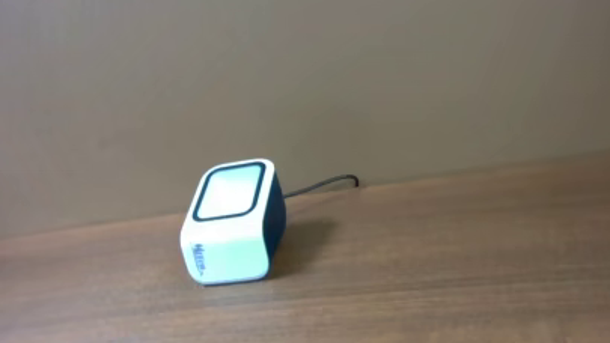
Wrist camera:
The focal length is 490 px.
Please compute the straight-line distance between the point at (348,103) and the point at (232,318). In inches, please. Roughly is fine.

I'd say 12 in.

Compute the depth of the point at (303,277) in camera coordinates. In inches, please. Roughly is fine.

Estimated at 19 in.

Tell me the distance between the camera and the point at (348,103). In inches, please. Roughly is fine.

About 24 in from the camera.

